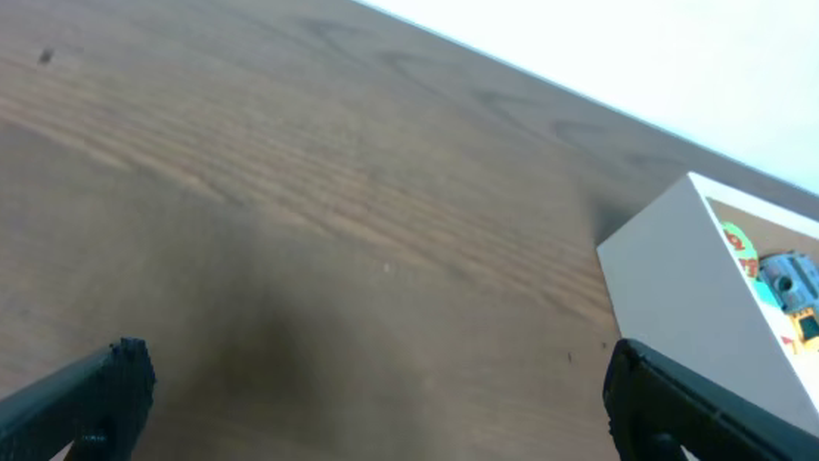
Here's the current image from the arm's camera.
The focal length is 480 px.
Measured along the approach axis, the fingertips are short of the box at (694, 308) by 0.174m.
With the gripper as reference, the box at (694, 308) sits to the right.
